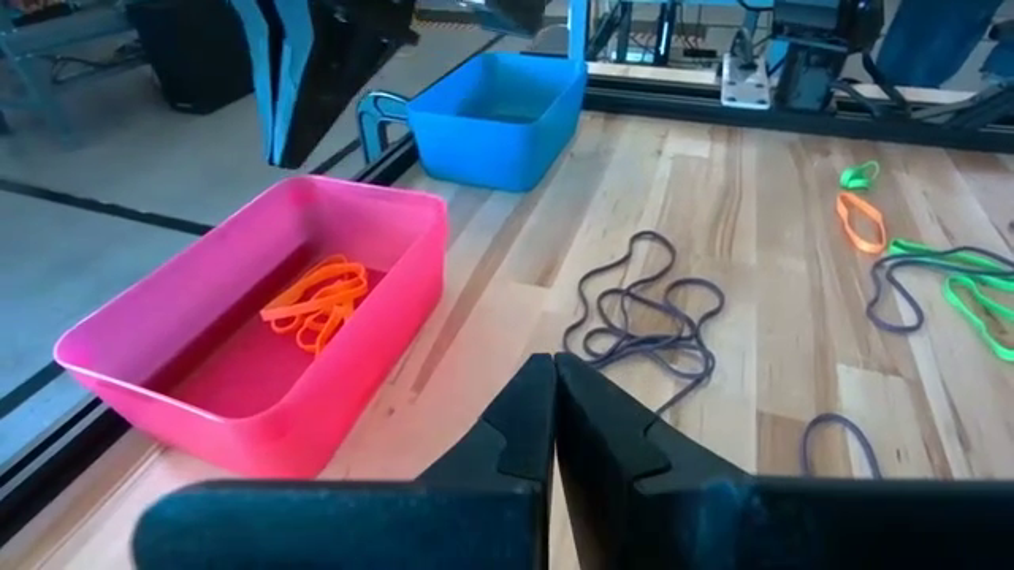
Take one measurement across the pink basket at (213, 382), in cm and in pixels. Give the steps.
Physical span ≈ 13.6 cm
Edges: (192, 247), (383, 378)
Span in pixels = sqrt((383 - 192)^2 + (378 - 247)^2) = 232 px
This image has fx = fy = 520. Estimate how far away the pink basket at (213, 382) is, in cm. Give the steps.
Depth = focal length * physical span / span in pixels = 520 * 13.6 / 232 = 30.5 cm
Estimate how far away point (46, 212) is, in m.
2.14
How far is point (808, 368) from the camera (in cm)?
29.7
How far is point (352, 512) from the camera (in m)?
0.04
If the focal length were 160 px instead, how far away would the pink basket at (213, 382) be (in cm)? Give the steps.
Depth = focal length * physical span / span in pixels = 160 * 13.6 / 232 = 9.4 cm
